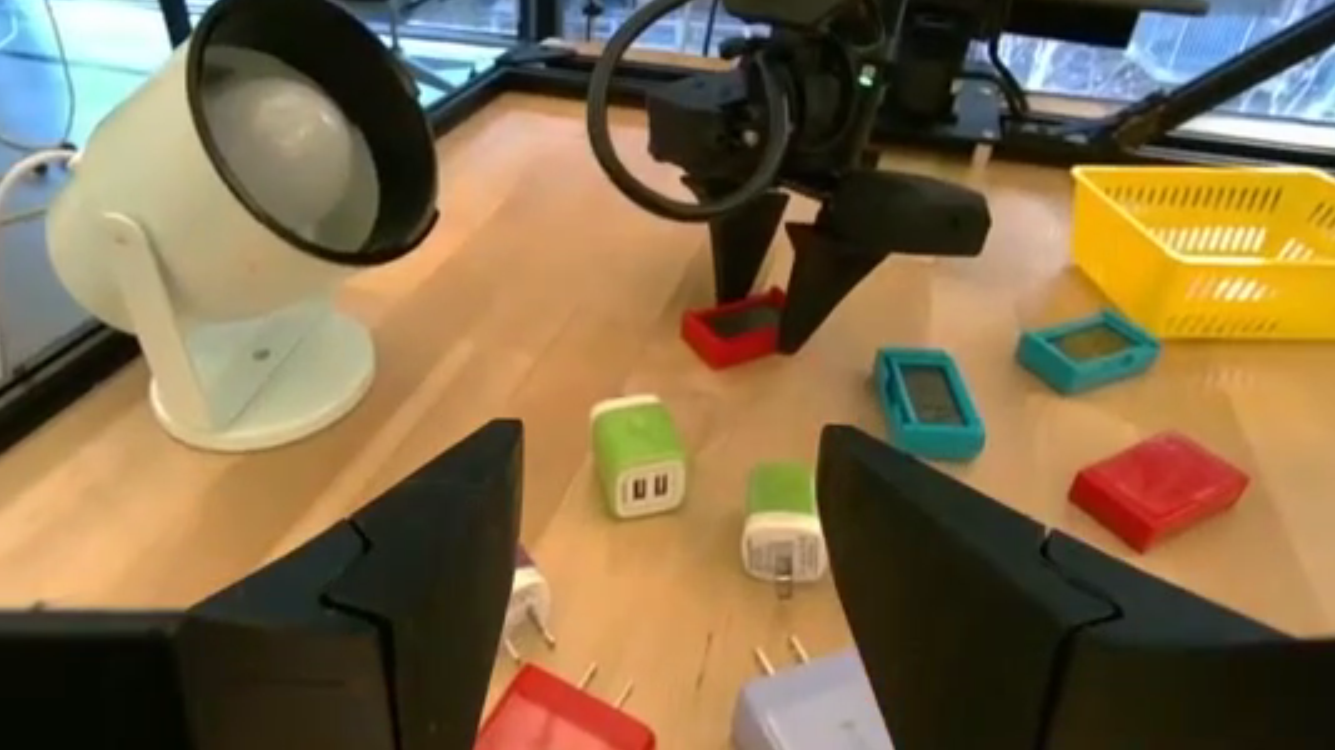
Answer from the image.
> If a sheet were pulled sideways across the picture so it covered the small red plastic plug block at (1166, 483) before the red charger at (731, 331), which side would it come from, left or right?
right
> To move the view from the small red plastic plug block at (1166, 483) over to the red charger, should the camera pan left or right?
left
